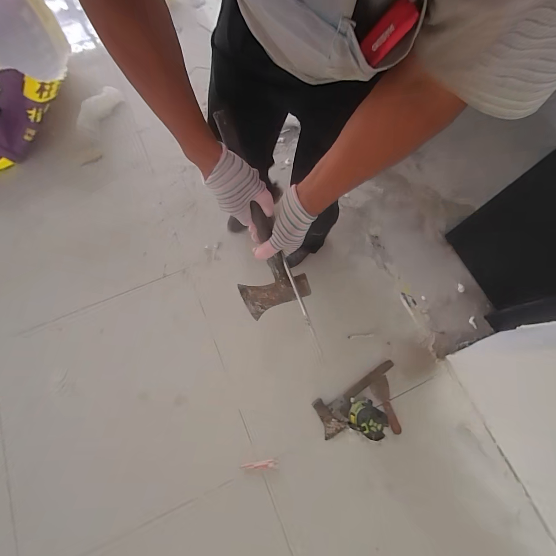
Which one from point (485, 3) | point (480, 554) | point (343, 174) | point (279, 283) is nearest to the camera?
point (485, 3)

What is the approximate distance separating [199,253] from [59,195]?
0.789m

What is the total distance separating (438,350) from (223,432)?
2.846 feet

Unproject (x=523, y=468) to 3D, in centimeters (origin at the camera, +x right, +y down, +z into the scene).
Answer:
(80.7, 62.7, 92.6)

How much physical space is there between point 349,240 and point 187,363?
85.2 centimetres

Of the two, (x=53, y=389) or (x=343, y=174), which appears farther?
(x=53, y=389)

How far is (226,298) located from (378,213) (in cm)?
79.4

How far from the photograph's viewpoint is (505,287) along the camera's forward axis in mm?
1074

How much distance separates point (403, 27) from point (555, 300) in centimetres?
105.5

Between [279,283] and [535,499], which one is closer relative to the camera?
[279,283]

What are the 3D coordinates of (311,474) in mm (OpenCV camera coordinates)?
(113, 660, 945)

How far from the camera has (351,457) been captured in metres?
1.015

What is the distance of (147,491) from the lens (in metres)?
0.947

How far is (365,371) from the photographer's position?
3.514 ft

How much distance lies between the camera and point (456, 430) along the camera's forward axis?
3.376 feet

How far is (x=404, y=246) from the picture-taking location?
1.245 meters

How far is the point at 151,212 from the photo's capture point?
1294 millimetres

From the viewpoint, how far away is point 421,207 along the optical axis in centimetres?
132.4

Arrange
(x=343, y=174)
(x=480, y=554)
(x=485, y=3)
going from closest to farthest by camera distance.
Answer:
(x=485, y=3) < (x=343, y=174) < (x=480, y=554)

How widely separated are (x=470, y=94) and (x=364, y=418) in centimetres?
85.8

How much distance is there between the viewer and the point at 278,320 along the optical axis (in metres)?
1.197

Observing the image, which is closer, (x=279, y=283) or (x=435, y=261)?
(x=279, y=283)

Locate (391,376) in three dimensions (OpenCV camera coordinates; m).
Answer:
(0.427, 0.371, 1.065)
